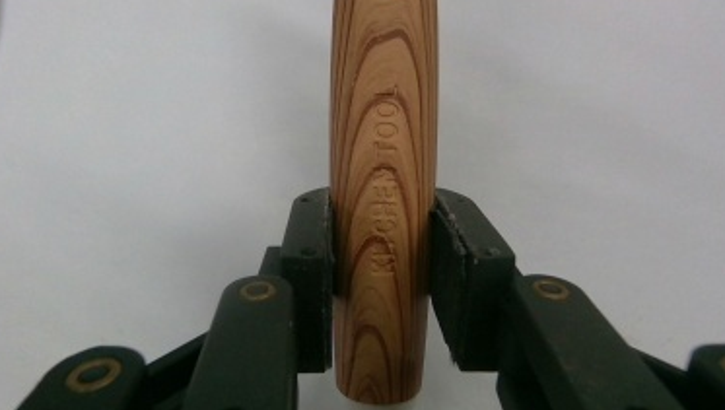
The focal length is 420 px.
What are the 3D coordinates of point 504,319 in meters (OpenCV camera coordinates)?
(0.026, 0.021, 0.076)

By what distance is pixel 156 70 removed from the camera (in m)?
0.142

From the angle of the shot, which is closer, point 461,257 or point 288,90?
point 461,257

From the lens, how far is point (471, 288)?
77 mm

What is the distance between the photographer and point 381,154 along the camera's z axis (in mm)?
90

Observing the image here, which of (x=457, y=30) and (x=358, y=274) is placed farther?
(x=457, y=30)

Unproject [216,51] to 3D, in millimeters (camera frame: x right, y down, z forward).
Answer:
(-50, -52, 143)

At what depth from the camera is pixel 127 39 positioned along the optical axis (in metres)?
0.143

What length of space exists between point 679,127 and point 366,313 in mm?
131

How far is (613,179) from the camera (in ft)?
0.472

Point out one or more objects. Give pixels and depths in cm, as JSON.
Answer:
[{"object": "wood-grain handle", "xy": [383, 173], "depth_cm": 9.0}]

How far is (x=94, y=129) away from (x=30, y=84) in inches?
1.07

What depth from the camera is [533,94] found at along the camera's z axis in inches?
5.74

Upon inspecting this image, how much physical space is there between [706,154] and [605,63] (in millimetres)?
46

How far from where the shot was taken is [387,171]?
0.296 feet

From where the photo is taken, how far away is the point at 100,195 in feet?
0.448

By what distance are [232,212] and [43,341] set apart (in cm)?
7.2
